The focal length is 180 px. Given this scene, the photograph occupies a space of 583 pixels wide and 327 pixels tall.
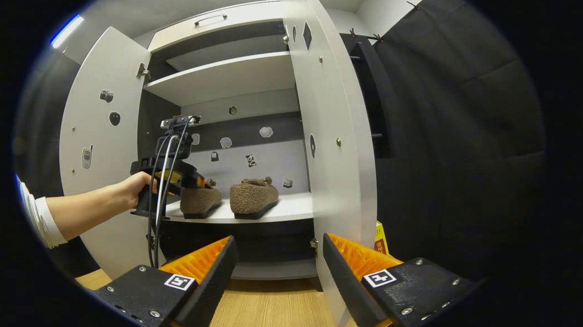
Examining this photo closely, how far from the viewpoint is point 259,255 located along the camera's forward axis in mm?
500

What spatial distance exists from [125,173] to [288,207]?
44.7 centimetres

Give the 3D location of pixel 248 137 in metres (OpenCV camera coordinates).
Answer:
(-0.159, -0.111, 0.647)

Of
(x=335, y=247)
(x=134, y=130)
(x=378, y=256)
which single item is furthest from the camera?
(x=134, y=130)

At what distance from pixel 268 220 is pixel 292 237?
0.298 metres

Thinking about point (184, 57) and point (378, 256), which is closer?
point (378, 256)

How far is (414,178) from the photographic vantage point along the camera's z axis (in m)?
0.787

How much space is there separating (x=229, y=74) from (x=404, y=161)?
91.0 centimetres

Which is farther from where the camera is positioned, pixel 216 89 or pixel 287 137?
pixel 287 137

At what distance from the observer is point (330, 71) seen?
14.4cm

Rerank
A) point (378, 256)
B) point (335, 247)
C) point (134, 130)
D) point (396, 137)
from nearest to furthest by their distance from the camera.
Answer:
point (378, 256) → point (335, 247) → point (134, 130) → point (396, 137)

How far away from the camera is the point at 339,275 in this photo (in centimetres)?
9.7

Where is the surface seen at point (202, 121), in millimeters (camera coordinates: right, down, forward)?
(-353, -190, 629)

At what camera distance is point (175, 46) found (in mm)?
372

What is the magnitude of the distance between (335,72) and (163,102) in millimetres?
639

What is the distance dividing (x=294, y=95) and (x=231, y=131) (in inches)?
11.44

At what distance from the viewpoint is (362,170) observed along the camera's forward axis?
12.7 cm

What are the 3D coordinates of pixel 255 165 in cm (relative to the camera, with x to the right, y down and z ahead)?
(-13.3, 0.8, 65.6)

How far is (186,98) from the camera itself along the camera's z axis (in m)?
0.547

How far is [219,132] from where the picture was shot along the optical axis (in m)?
0.638

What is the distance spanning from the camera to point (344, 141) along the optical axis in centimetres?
15.0

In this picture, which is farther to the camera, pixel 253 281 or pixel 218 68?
pixel 253 281

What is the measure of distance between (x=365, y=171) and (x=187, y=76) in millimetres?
529
